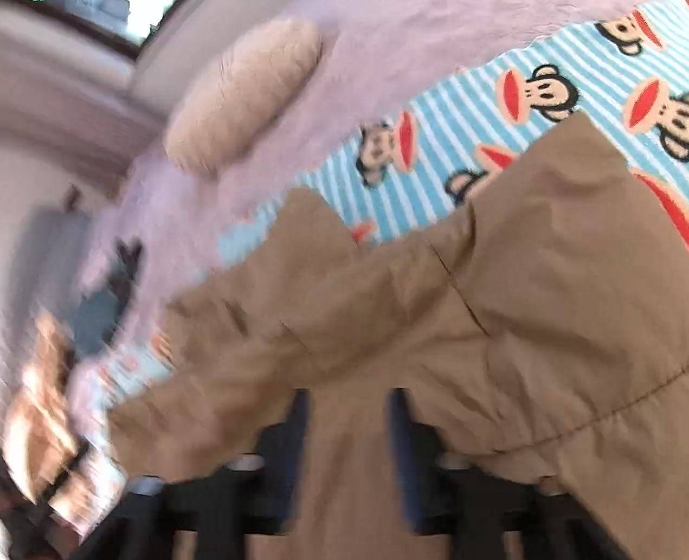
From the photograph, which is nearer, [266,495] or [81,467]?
[266,495]

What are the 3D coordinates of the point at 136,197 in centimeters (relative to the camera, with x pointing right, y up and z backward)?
(-79.9, 34.0, -108.9)

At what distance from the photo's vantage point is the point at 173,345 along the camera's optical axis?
0.976 ft

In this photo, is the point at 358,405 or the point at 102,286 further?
the point at 102,286

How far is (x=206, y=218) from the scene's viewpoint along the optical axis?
51.5 cm

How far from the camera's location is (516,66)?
0.23m

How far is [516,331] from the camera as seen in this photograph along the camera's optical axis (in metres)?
0.14

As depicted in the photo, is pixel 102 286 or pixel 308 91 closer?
pixel 308 91

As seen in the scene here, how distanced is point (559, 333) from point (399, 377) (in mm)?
92

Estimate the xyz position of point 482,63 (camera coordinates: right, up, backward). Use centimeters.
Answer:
(13.1, 21.6, -25.5)

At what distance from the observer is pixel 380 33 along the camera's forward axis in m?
0.39

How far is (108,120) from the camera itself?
127.3 centimetres

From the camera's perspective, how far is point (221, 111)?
0.45 m

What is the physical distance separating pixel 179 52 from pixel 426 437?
71.87 inches

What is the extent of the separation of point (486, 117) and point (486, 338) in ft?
0.60

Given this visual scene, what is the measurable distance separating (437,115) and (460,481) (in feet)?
0.94

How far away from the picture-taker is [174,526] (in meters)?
0.06

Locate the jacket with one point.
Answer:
(546, 298)
